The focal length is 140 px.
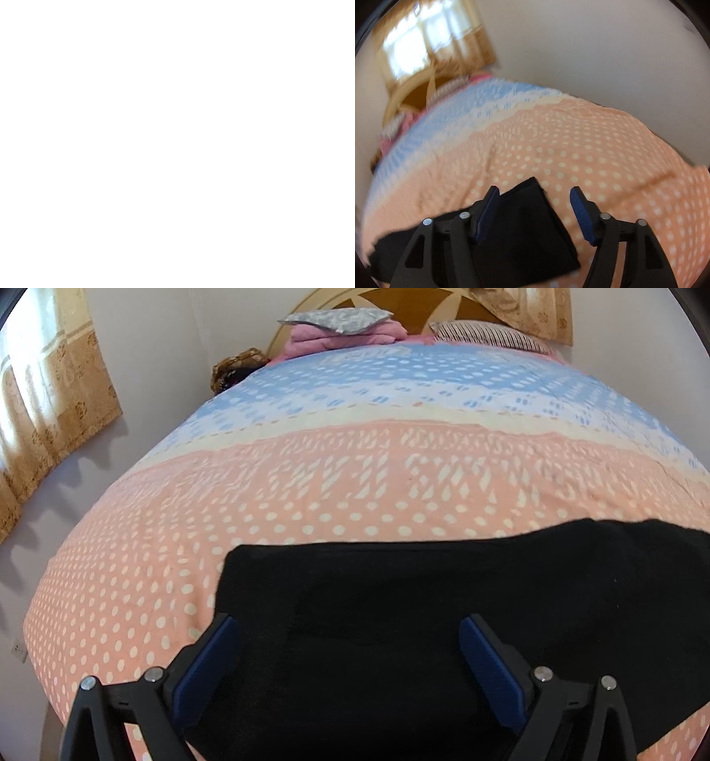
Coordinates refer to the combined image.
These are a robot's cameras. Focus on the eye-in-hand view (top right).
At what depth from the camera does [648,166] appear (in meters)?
0.196

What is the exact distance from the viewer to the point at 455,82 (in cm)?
130.2

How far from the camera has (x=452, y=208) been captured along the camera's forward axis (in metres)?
0.227

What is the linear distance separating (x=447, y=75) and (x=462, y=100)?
1122 mm

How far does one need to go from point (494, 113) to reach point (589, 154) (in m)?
0.372

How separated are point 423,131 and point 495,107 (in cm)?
58.0

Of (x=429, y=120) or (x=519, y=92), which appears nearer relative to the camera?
(x=519, y=92)

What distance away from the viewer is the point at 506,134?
36.2 cm

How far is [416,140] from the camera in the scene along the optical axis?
612 millimetres

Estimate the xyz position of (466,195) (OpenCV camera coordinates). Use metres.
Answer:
(-0.136, 0.089, 0.244)

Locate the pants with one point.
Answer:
(523, 232)

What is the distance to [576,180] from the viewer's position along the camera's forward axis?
0.215m

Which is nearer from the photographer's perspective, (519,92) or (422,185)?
(422,185)

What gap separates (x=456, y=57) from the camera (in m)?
1.322

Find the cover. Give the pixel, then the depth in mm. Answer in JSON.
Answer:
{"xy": [610, 160], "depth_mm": 229}

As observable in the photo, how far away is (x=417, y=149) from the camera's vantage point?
512 mm

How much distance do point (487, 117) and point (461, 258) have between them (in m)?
0.489

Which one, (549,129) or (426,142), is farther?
(426,142)

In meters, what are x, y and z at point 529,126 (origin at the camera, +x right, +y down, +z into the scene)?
(-0.011, -0.065, 0.358)
